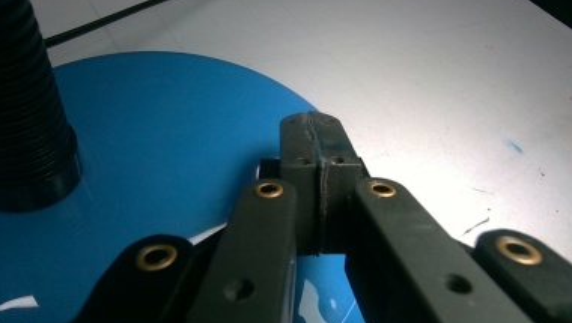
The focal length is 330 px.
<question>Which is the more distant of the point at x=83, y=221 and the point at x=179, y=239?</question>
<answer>the point at x=83, y=221</answer>
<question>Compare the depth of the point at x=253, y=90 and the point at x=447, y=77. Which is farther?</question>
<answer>the point at x=447, y=77</answer>
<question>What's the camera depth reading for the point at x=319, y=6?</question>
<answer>about 9.8 in</answer>
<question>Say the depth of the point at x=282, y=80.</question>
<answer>about 7.2 in</answer>
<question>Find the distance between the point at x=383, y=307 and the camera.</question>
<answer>about 2.5 in</answer>
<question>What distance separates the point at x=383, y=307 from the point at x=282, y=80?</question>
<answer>about 5.6 in</answer>
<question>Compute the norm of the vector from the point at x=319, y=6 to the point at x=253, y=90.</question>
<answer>about 5.9 in</answer>
